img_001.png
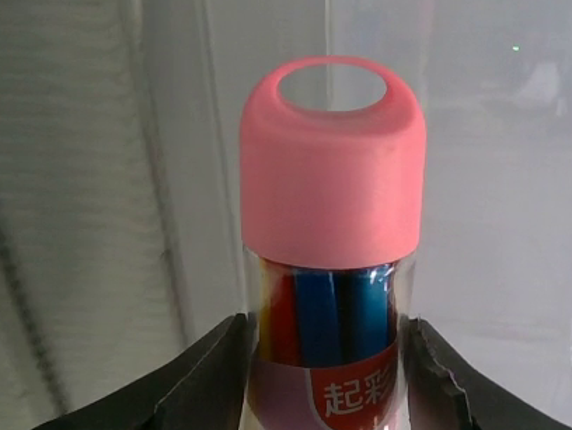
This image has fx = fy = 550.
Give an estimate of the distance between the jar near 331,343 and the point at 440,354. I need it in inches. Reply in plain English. approx 1.0 inches
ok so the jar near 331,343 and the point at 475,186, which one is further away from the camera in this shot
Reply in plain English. That would be the point at 475,186.
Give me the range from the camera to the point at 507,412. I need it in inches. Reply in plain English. Close to 3.1 inches.
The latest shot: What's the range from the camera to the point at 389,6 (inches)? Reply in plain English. 12.1 inches.
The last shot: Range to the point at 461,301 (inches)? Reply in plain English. Maybe 14.8 inches.
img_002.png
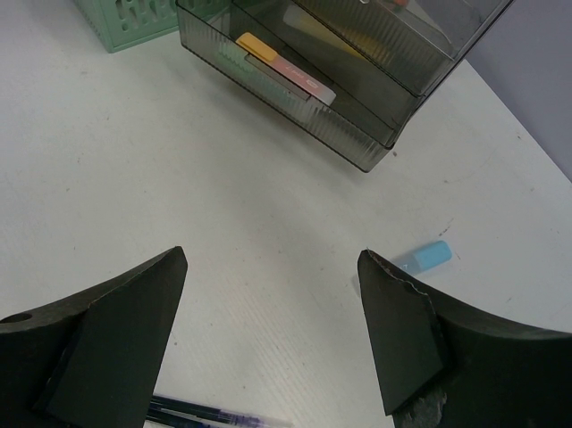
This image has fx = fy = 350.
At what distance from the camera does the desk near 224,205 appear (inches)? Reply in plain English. The depth is 14.5 inches.
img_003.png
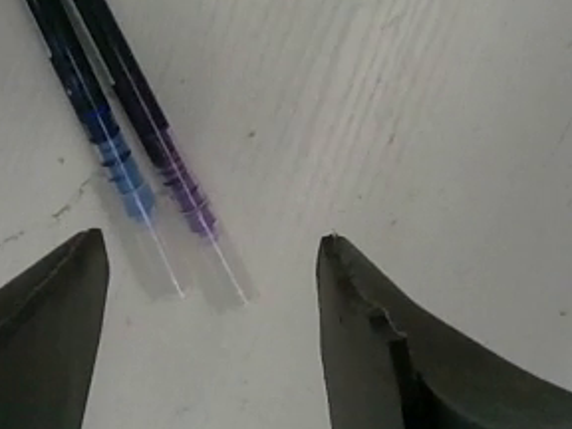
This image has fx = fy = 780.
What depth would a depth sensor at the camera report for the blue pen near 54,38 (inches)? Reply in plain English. I'd say 7.9 inches.
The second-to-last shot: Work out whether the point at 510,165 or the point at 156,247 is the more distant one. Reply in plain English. The farther one is the point at 510,165.
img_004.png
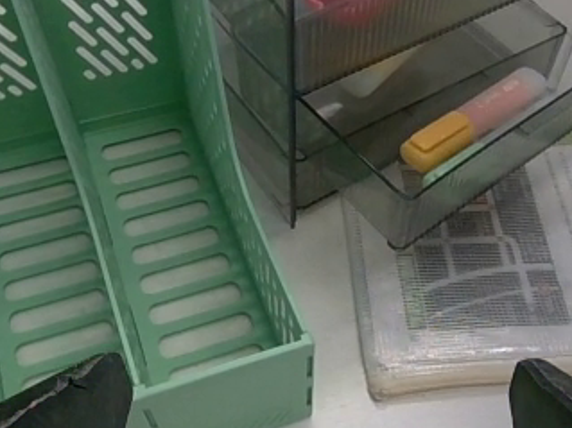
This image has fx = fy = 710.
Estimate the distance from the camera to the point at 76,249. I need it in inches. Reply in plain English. Somewhere near 18.3 inches.
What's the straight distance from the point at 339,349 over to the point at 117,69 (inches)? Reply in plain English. 9.4 inches
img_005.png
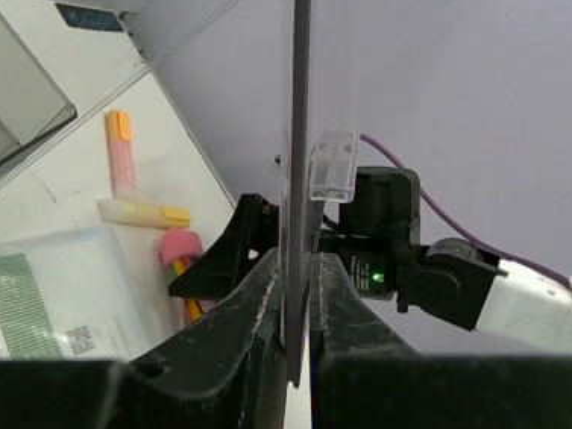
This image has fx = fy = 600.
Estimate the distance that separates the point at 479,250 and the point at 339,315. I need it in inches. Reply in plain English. The distance is about 17.9 inches.
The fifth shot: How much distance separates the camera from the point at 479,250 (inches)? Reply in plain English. 20.6 inches or so.
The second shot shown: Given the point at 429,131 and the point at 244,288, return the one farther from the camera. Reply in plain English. The point at 429,131 is deeper.
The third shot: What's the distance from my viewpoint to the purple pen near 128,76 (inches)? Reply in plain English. The camera is 8.3 inches from the purple pen near 128,76.
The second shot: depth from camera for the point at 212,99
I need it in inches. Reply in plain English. Roughly 16.1 inches from the viewpoint.
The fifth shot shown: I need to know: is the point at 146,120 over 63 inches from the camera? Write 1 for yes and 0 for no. 0
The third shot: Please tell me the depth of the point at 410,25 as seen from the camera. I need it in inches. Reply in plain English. Estimated at 9.1 inches.
